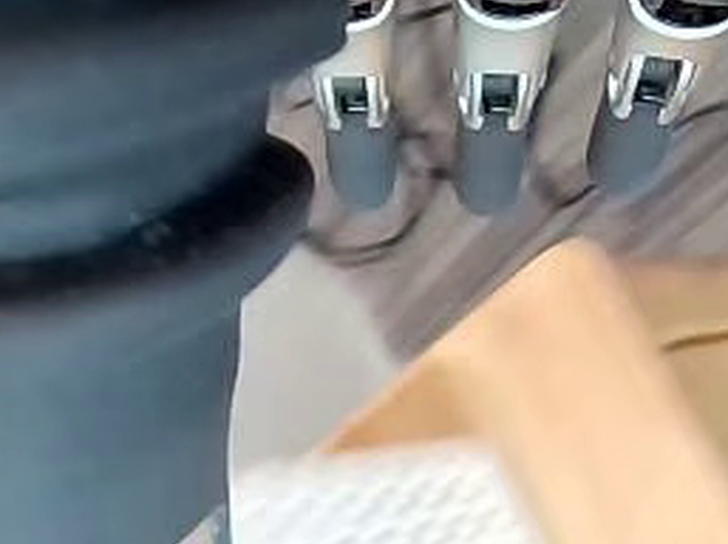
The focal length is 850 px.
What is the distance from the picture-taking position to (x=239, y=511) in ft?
0.823

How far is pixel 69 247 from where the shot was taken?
5.6 cm

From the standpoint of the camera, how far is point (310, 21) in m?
0.062

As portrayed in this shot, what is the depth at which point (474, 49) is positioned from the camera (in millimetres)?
147

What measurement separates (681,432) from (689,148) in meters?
0.510

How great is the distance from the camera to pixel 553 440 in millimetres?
284

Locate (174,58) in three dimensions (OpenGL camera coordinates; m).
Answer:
(-0.011, 0.013, -0.053)

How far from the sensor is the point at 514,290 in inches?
11.69

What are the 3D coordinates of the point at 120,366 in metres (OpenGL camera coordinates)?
(-0.016, -0.006, -0.059)

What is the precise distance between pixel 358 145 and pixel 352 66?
0.104 feet

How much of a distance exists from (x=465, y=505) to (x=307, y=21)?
246 millimetres

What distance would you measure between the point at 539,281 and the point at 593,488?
0.072m

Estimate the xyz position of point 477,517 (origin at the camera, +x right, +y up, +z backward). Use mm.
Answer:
(39, -83, -283)

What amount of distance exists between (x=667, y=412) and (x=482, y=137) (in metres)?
0.130

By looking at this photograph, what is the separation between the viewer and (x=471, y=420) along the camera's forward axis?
31.1 cm

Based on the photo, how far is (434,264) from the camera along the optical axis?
97.9 centimetres

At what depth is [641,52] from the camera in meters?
0.133
